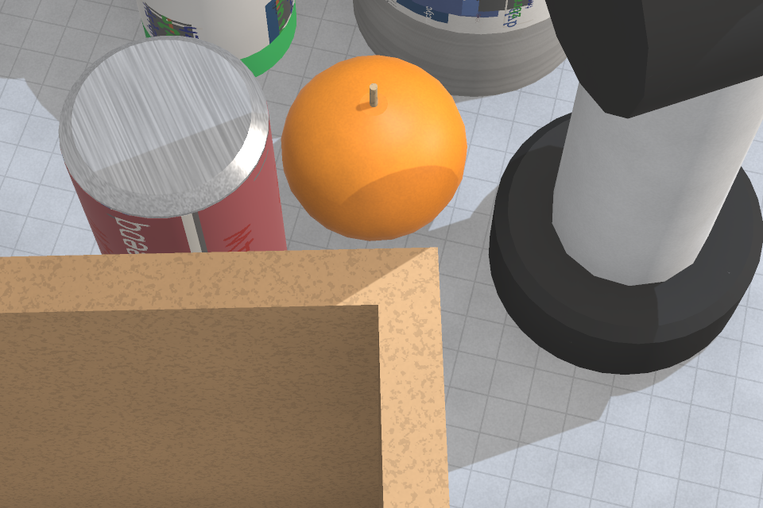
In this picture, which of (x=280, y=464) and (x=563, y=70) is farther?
(x=563, y=70)

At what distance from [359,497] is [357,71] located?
13.5cm

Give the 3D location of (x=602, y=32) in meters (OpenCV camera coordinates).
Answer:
(0.050, -0.050, 0.328)

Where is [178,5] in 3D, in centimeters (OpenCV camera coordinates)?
(-6.7, -8.2, 48.0)

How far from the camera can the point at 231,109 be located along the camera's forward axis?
36.3 cm

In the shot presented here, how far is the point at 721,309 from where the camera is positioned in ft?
1.48

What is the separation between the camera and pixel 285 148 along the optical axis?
46.8cm

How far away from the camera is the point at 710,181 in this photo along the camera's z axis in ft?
1.29

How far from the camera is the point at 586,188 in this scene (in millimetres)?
415

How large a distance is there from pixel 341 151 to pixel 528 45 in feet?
0.29

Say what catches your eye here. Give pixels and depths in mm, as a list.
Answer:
- can [172, 151]: 358 mm

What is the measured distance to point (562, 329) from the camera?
17.83 inches

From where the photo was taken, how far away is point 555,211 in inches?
17.77

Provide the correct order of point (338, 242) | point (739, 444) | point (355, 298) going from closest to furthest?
point (355, 298)
point (739, 444)
point (338, 242)

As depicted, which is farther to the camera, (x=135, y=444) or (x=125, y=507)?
(x=125, y=507)

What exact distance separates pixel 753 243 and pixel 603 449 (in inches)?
3.19

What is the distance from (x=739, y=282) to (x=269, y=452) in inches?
6.36

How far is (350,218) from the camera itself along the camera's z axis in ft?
1.51
